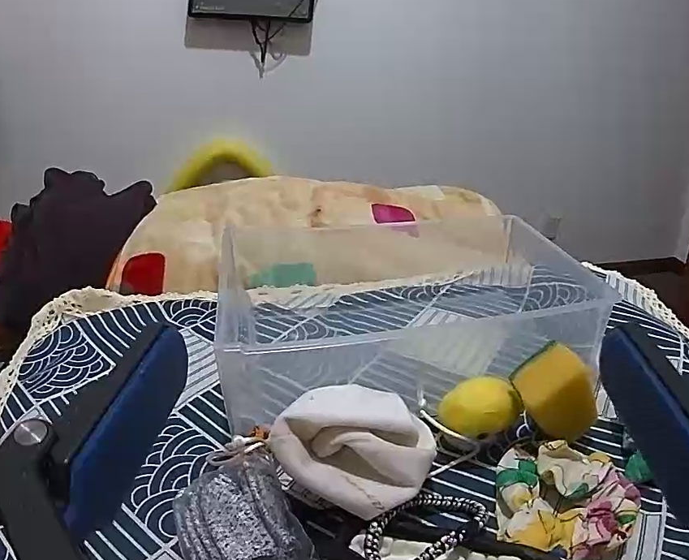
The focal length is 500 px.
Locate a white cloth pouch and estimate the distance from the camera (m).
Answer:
[355,441], 0.225 m

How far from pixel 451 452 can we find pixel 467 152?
1.60m

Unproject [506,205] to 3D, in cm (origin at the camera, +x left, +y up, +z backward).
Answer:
(-62.9, 27.9, -184.8)

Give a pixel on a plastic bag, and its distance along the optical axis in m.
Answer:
[241, 542], 0.194 m

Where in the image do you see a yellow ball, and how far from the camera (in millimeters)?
(476,408), 258 millimeters

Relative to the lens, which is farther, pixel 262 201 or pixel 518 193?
pixel 518 193

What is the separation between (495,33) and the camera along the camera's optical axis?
1538mm

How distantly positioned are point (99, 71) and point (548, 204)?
68.89 inches

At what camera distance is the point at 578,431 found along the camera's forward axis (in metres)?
0.26

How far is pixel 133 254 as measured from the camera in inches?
28.89

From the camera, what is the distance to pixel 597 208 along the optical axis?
1939 mm

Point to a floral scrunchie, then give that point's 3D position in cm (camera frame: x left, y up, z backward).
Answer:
(566, 501), at (-10.9, -12.1, -22.3)

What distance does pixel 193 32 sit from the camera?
54.72 inches

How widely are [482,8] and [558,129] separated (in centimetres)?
57.0

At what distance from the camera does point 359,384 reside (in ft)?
0.91

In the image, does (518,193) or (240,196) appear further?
(518,193)

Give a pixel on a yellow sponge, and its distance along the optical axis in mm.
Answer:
(557, 392), 239 mm

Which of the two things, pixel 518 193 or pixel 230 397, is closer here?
pixel 230 397

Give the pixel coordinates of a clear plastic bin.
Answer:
[265, 351]

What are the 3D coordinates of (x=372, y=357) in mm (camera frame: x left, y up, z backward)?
(-15, -42, -269)

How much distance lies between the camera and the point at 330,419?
22.6 cm

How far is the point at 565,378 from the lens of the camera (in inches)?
9.47

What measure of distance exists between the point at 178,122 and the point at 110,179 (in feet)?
1.04
